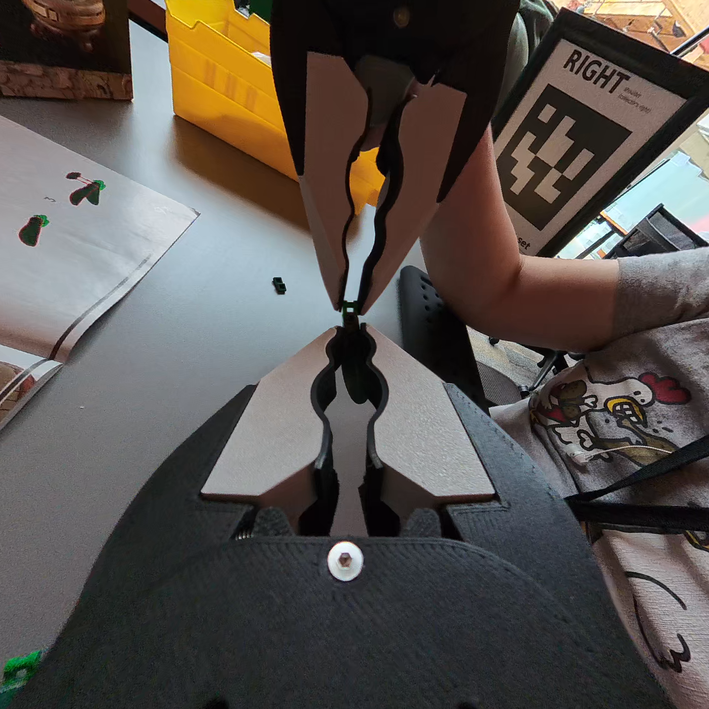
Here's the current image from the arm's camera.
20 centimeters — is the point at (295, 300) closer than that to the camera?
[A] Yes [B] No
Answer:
[B] No
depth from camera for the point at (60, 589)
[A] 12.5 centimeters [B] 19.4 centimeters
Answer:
[A] 12.5 centimeters
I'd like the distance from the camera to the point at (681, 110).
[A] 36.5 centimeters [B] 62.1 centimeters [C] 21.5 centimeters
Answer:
[A] 36.5 centimeters
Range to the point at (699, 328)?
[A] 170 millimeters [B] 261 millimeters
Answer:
[B] 261 millimeters
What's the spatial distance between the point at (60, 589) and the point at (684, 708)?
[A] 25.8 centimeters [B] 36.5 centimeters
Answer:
[B] 36.5 centimeters
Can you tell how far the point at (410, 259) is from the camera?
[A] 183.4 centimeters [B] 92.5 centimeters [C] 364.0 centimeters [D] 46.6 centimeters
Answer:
[D] 46.6 centimeters
